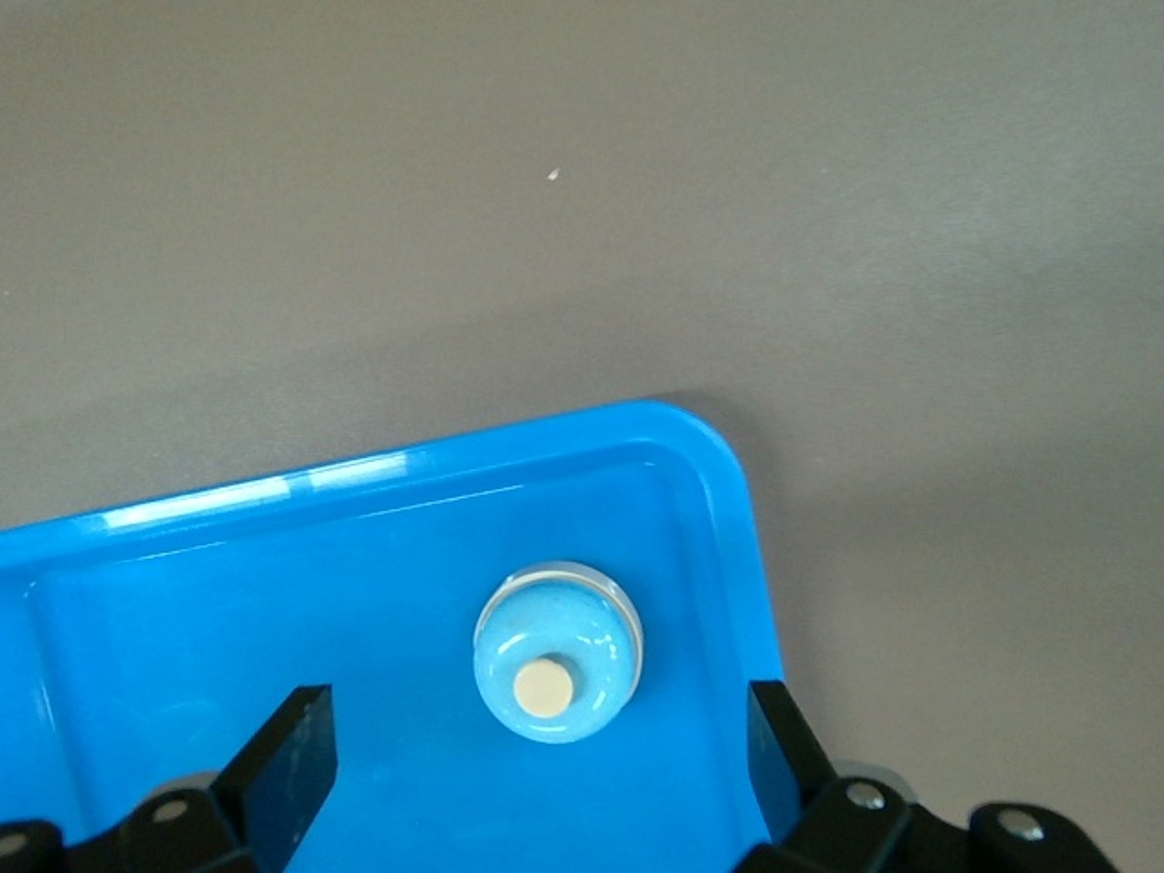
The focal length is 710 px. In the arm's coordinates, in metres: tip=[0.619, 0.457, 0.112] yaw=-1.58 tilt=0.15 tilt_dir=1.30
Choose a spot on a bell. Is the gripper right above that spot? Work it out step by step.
Bell: pixel (555, 652)
Where the gripper would land: (590, 586)
Offset right in the image ≈ -0.010 m
Offset up in the image ≈ -0.018 m
Image right, in the arm's axes = (cos(yaw), sin(yaw)) = (cos(-1.58), sin(-1.58)) = (-0.009, -1.000)
Image up, in the arm's axes = (-sin(yaw), cos(yaw)) = (1.000, -0.009)
Move = offset right × image right + offset up × image up = -0.010 × (-0.009, -1.000) + (-0.018) × (1.000, -0.009) = (-0.018, 0.010) m
Goal = tip + move = (0.619, 0.457) + (-0.018, 0.010) = (0.601, 0.467) m
Length of the move = √((-0.018)² + 0.010²) = 0.021 m
Lined up (within 0.02 m)? 0.021 ≥ 0.02, so no
